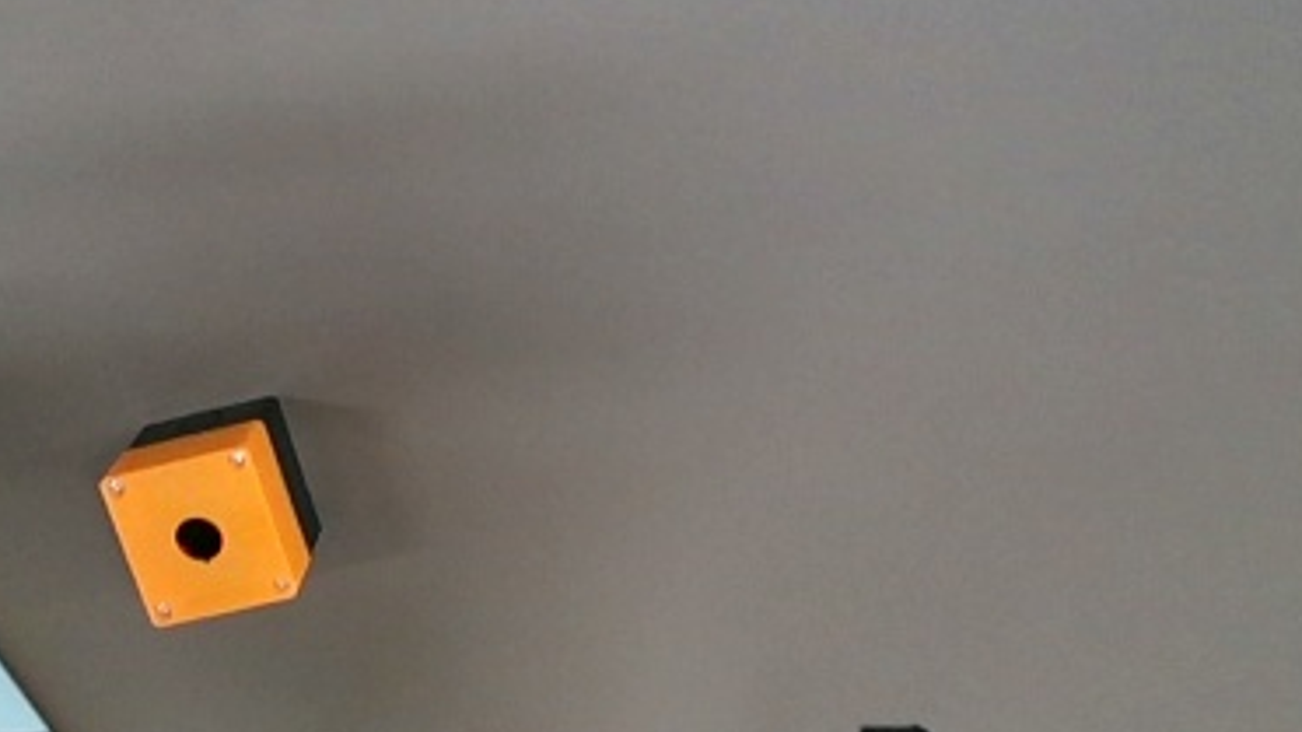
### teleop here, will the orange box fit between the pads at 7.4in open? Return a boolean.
true

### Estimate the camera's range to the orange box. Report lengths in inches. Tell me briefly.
About 24.0in.

